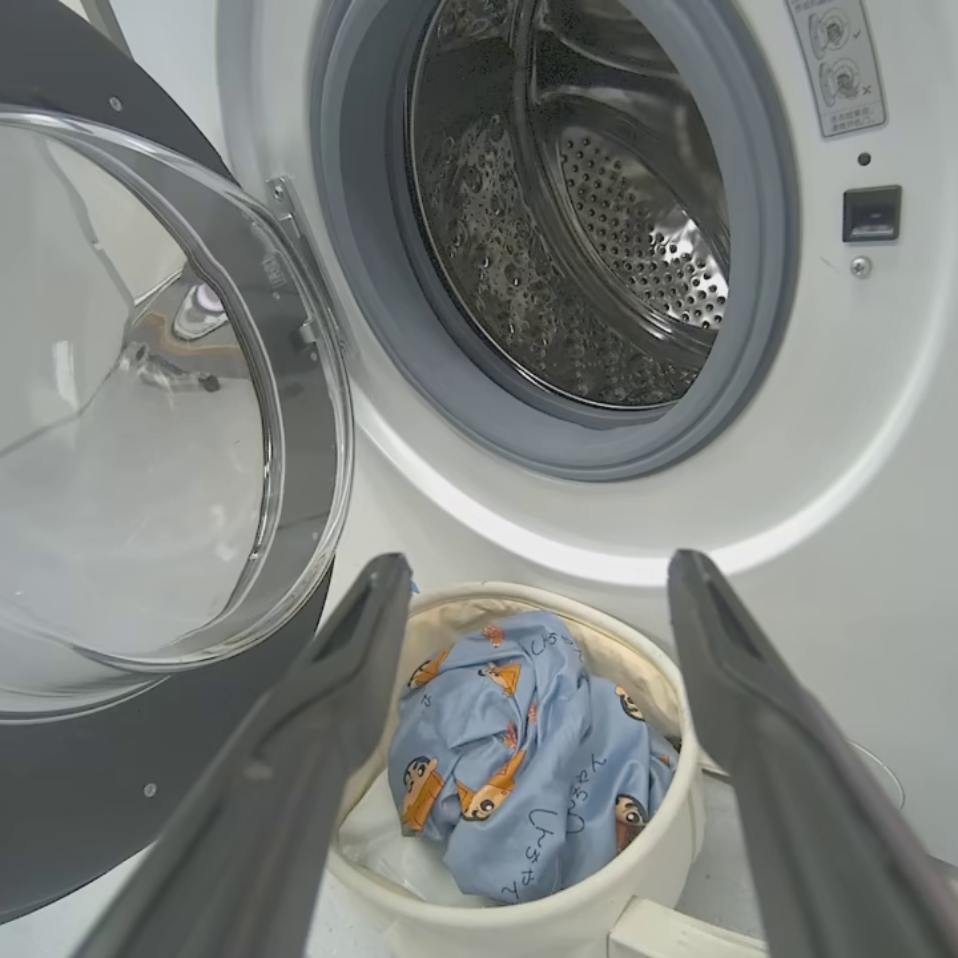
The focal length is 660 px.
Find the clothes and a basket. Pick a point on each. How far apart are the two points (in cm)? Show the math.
Clothes: pixel (528, 759), depth ≈ 38.7 cm
Basket: pixel (515, 918), depth ≈ 30.4 cm
Offset in the image plane ≈ 4.1 cm
Depth offset = 38.7 - 30.4 = 8.3 cm
Total distance = √(offset in the image plane² + depth offset²) = √(4.1² + 8.3²) = 9.3 cm
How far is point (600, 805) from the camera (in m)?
0.368
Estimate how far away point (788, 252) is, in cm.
28.2
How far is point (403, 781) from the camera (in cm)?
41.9
